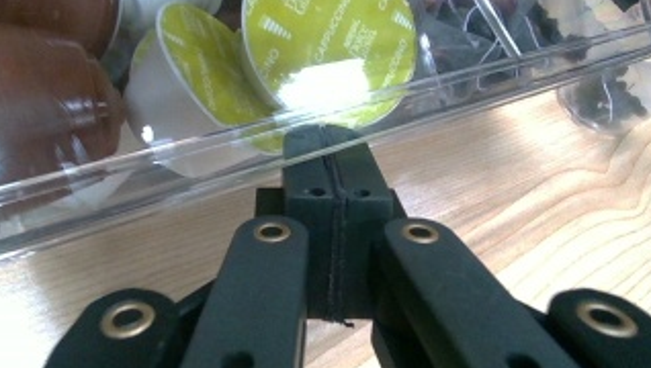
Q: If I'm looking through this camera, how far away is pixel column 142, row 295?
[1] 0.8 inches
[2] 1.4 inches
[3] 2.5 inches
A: 3
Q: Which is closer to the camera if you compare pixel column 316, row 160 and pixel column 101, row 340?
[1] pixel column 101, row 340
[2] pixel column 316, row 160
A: 1
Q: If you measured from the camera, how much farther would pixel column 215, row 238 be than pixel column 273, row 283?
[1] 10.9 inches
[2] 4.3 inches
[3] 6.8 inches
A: 2
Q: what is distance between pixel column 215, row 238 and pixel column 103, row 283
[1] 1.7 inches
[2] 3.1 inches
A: 1
